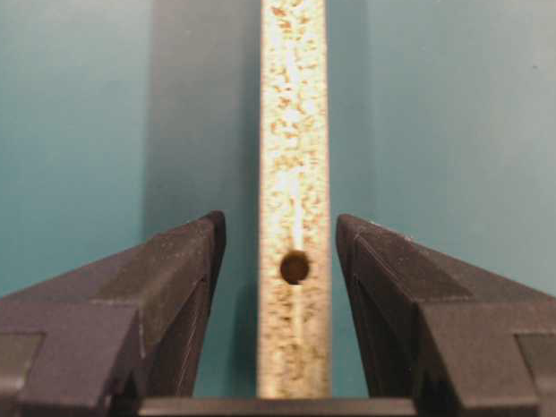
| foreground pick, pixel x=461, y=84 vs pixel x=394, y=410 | pixel x=394, y=410 |
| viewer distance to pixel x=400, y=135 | 17.2 centimetres |
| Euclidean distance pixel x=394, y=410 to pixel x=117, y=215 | 12.0 centimetres |
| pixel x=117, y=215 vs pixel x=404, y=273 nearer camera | pixel x=404, y=273 |
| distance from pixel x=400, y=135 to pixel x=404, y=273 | 8.3 centimetres |
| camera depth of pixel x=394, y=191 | 16.9 centimetres |
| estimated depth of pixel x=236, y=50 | 17.9 centimetres |
